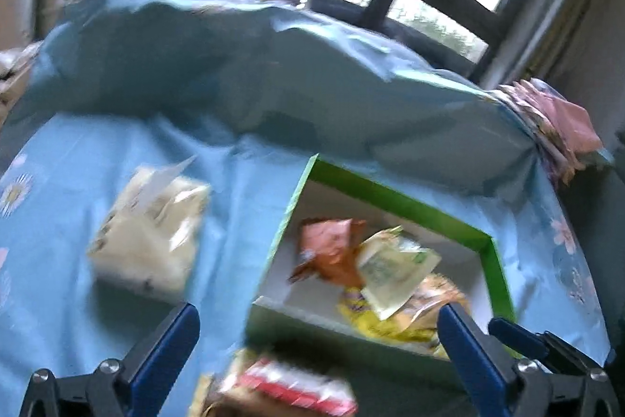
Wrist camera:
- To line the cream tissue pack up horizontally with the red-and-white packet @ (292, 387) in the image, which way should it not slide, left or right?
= left
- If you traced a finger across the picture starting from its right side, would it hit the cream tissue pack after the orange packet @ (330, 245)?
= yes
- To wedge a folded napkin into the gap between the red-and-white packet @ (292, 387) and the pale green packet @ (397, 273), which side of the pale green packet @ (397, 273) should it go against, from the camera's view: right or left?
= left
